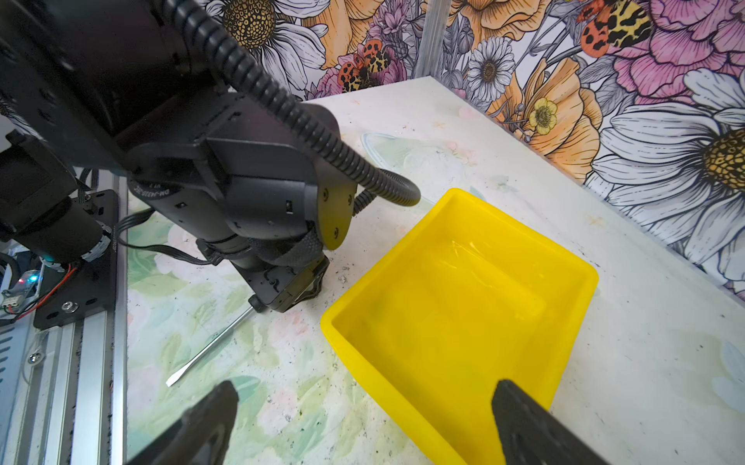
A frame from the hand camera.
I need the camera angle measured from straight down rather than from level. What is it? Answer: ~40 deg
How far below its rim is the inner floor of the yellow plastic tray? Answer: ~0.07 m
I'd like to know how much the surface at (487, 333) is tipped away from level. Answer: ~1 deg
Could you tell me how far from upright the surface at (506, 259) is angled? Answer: ~1 deg
